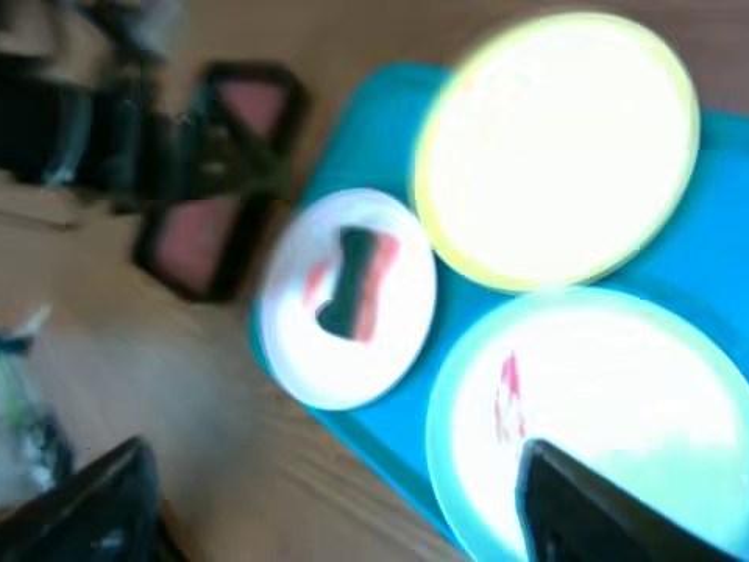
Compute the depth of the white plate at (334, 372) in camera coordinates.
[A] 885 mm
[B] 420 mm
[B]

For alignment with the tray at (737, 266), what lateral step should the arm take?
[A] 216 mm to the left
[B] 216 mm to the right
[B]

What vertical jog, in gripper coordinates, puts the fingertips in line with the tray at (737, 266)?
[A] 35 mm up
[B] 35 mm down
[B]

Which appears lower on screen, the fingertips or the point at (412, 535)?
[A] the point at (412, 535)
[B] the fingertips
[A]

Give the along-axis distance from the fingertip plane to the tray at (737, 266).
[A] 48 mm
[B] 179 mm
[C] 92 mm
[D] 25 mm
[B]

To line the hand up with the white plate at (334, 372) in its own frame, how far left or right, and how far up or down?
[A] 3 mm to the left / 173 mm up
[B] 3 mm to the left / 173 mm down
[B]

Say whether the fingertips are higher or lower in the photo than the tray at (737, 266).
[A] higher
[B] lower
[B]

